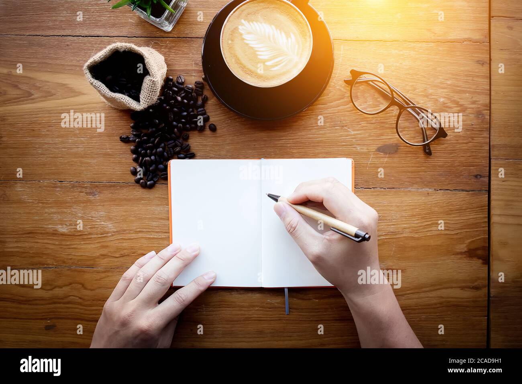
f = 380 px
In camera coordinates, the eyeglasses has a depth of 505 mm.
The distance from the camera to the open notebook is 505 mm.
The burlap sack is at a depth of 447 mm.
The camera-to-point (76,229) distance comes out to 515 mm.
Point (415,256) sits 512 mm from the camera.
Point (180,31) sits 505 mm from the camera.
